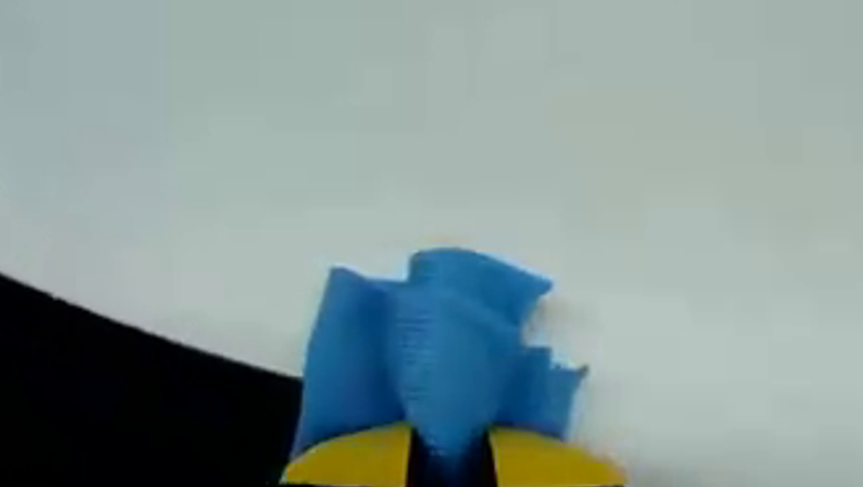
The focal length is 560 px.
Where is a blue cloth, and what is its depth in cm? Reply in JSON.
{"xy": [424, 351], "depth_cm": 10.9}
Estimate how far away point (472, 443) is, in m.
0.101
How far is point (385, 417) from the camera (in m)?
0.110
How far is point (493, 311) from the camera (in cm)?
12.1
